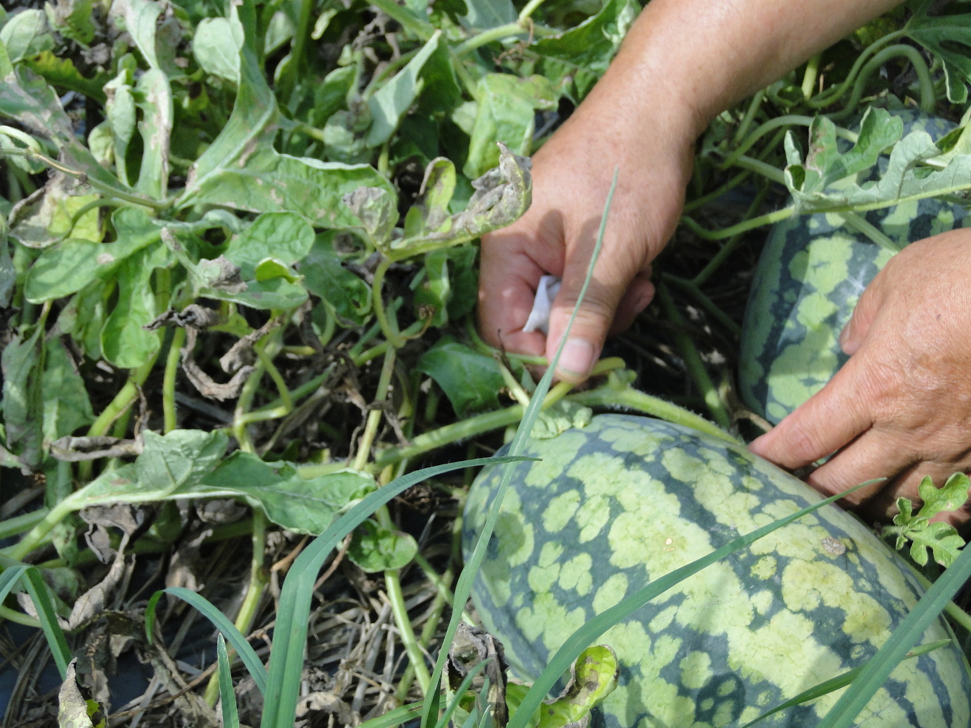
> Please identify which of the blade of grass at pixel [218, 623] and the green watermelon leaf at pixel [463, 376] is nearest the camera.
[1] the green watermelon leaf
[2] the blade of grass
2
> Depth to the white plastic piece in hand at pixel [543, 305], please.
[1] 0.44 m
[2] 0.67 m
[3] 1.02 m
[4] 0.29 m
2
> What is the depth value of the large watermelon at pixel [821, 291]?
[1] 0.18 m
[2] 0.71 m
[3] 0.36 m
2
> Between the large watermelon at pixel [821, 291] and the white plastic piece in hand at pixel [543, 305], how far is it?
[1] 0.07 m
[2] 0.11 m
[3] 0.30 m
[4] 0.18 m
4
